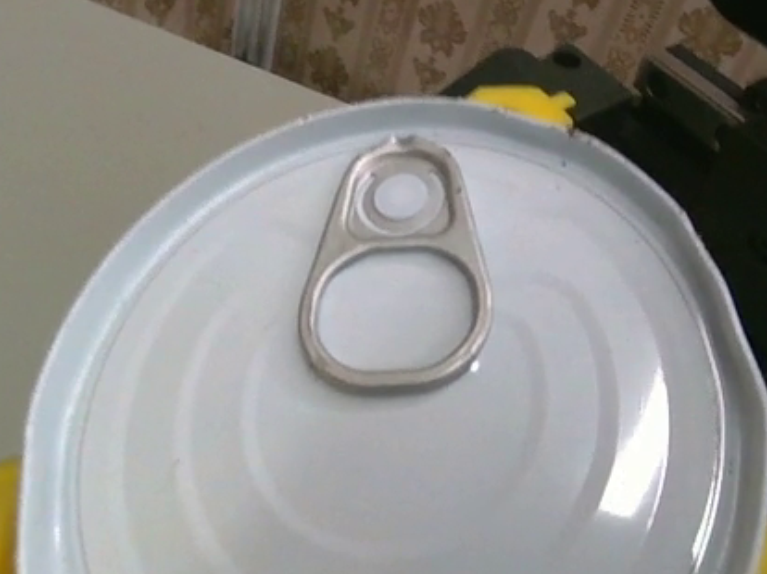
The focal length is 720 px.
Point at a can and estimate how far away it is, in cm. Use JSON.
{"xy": [408, 380], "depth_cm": 7.5}
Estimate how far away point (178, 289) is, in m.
0.082
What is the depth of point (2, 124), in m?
0.257
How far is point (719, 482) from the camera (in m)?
0.073
